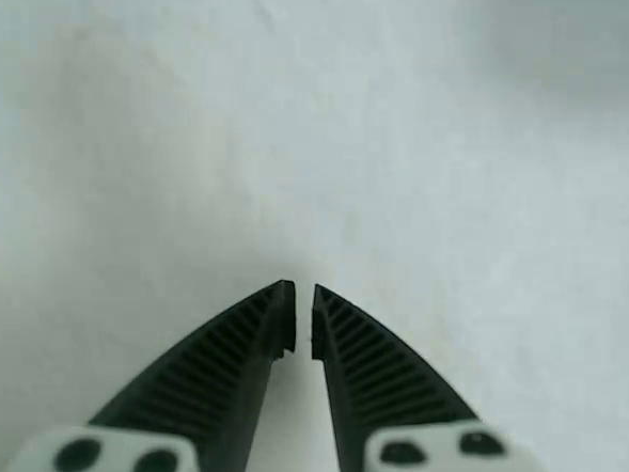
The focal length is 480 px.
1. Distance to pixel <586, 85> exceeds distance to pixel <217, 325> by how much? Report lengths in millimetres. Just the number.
27
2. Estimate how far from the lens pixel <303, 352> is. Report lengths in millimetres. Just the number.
137
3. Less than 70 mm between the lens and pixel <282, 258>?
no
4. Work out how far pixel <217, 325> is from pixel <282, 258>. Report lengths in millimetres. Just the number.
36
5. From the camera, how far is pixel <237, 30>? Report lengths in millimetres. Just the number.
146
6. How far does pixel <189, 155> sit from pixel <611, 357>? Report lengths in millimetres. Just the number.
131
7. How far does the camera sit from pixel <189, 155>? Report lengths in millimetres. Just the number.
144
